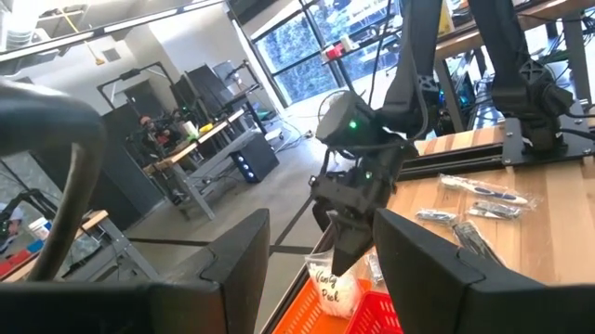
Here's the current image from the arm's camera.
<question>Tell me whether the jaws would still fall short of the orange basket at (304, 320) once pushed 40 cm along their axis.</question>
<answer>No.</answer>
<question>Tell me the up/down offset of the orange basket at (304, 320) relative to the end effector's line of sight in the wrist image. (Unit: centimeters) Round it. Number only. Positive means up.</question>
<answer>-32</answer>
